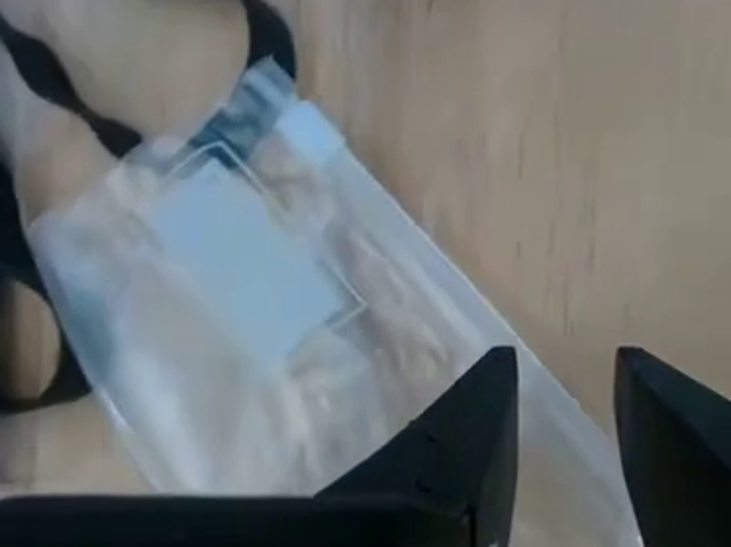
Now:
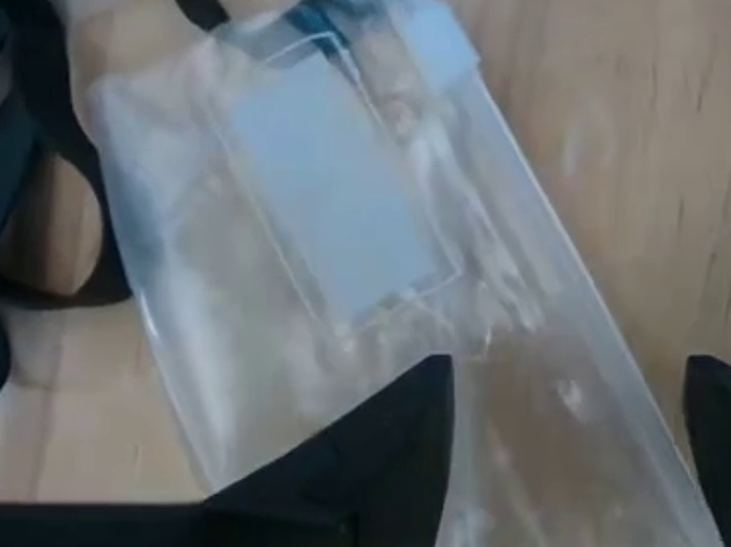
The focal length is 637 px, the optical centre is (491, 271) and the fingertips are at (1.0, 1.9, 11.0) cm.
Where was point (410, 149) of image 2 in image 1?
[306, 218]
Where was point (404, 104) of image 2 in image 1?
[293, 185]
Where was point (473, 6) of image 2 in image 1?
[340, 102]
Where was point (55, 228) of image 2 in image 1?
[19, 343]
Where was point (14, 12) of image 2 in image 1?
out of view
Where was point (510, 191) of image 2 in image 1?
[393, 234]
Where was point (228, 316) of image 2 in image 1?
[182, 387]
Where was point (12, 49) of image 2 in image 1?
out of view
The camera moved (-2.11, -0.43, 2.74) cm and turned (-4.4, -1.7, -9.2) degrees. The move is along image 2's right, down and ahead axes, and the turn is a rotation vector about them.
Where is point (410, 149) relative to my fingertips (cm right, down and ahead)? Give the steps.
Match in image 1: (306, 218)
Lens distortion: small
With the camera's turn undone = (306, 218) rotated by (4.4, 1.7, 9.2) degrees = (339, 142)
Shift in x = 339 - 410 = -71 px
Pixels from centre = 339 - 491 = -152 px
Depth = (focal length * move right - pixels from centre * move ahead) / shift = (637 * (-2.11) - (-152) * 2.74) / (-71) = (-1344.07 - (-416.48)) / (-71) = -927.59 / (-71) = 13.1 cm
Right of the camera = (x - centre x) * depth / focal length = (410 - 491) * 13.1 / 637 = -1.7 cm
Down from the camera = (y - centre y) * depth / focal length = (149 - 271) * 13.1 / 637 = -2.5 cm
Offset = (right, down, depth) - fingertips = (-1.7, -2.5, 13.1) - (1.0, 1.9, 11.0) = (-2.7, -4.4, 2.1) cm
Would the fingertips close on that exact spot? no
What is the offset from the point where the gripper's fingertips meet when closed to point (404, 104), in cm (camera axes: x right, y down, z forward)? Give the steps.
Match in image 1: (293, 185)
Lens distortion: small
With the camera's turn undone = (293, 185) rotated by (4.4, 1.7, 9.2) degrees = (331, 106)
Shift in x = 331 - 404 = -73 px
Pixels from centre = 331 - 491 = -160 px
Depth = (focal length * move right - pixels from centre * move ahead) / shift = (637 * (-2.11) - (-160) * 2.74) / (-73) = (-1344.07 - (-438.4)) / (-73) = -905.67 / (-73) = 12.4 cm
Right of the camera = (x - centre x) * depth / focal length = (404 - 491) * 12.4 / 637 = -1.7 cm
Down from the camera = (y - centre y) * depth / focal length = (104 - 271) * 12.4 / 637 = -3.3 cm
Offset = (right, down, depth) - fingertips = (-1.7, -3.3, 12.4) - (1.0, 1.9, 11.0) = (-2.7, -5.2, 1.4) cm
Would the fingertips close on that exact spot? no
